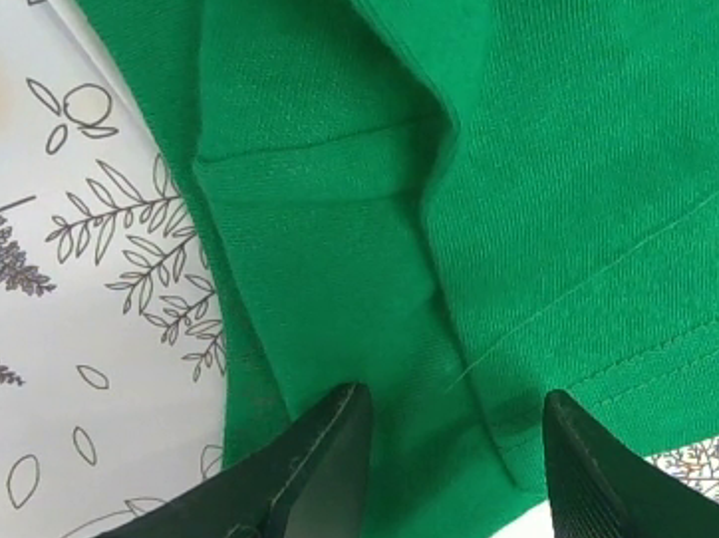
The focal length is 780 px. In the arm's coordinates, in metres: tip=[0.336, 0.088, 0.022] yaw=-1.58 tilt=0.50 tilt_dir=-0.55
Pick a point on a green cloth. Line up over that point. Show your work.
Green cloth: pixel (656, 124)
Where the gripper would land: (441, 385)
Error right in the image ≈ 0.042 m
Error up in the image ≈ 0.049 m
Image right, in the arm's axes = (cos(yaw), sin(yaw)) = (cos(-1.58), sin(-1.58)) = (-0.009, -1.000)
Image up, in the arm's axes = (-sin(yaw), cos(yaw)) = (1.000, -0.009)
Move = error right × image right + error up × image up = 0.042 × (-0.009, -1.000) + 0.049 × (1.000, -0.009) = (0.049, -0.042) m
New position = tip + move = (0.336, 0.088) + (0.049, -0.042) = (0.385, 0.046) m
Distance to move = √(0.049² + (-0.042)²) = 0.065 m
Lined up to begin with (within 0.02 m)? 0.065 ≥ 0.02, so no
